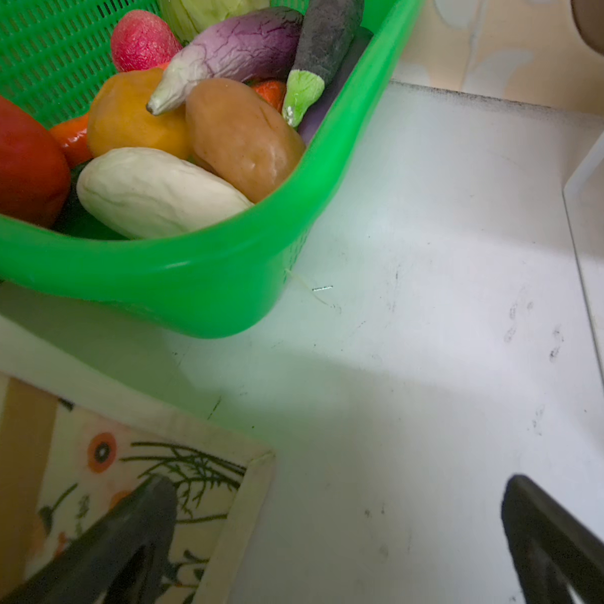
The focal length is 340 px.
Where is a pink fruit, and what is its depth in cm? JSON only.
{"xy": [144, 45], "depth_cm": 25.1}
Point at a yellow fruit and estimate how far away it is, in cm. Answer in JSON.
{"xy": [124, 124], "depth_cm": 19.1}
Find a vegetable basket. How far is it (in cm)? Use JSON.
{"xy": [205, 282], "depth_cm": 9.4}
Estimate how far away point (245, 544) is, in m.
0.13
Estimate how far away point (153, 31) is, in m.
0.25
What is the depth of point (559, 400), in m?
0.17
